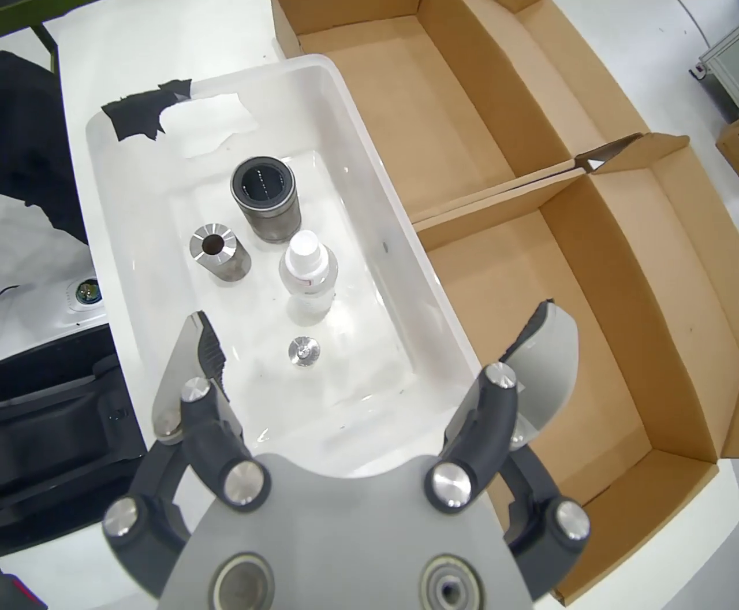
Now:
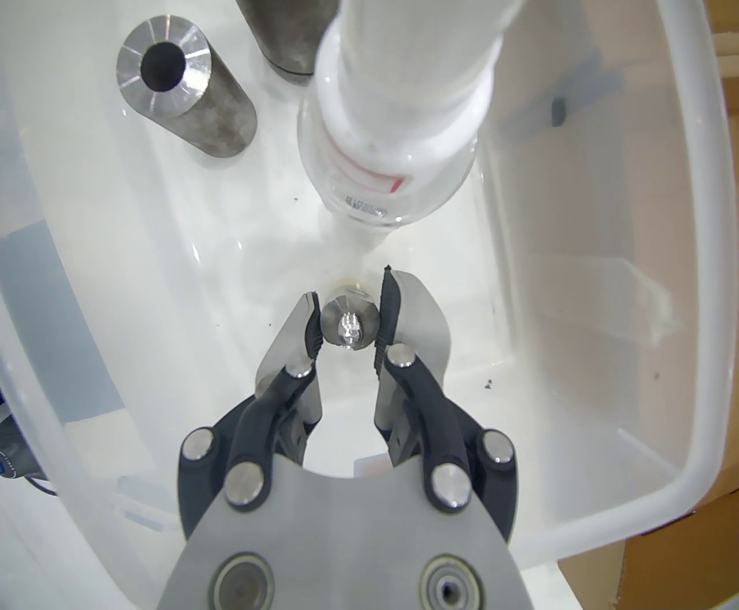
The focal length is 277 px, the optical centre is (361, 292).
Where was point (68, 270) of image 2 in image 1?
[123, 355]
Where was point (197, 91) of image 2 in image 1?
[230, 255]
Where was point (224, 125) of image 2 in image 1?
[238, 266]
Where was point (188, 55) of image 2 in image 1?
[225, 239]
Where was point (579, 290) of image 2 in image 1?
[417, 320]
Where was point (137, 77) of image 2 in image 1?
[200, 249]
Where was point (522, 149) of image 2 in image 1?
[382, 262]
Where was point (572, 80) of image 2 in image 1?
[385, 235]
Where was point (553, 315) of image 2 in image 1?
[418, 338]
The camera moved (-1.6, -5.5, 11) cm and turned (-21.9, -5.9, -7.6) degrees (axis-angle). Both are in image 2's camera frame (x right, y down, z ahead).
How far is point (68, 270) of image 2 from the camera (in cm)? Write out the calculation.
Same point in image 1: (123, 355)
Lens distortion: too large to triangulate
Depth by eye ≈ 15.8 cm
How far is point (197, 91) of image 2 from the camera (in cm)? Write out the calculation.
Same point in image 1: (230, 255)
Lens distortion: too large to triangulate
Depth by eye ≈ 9.7 cm
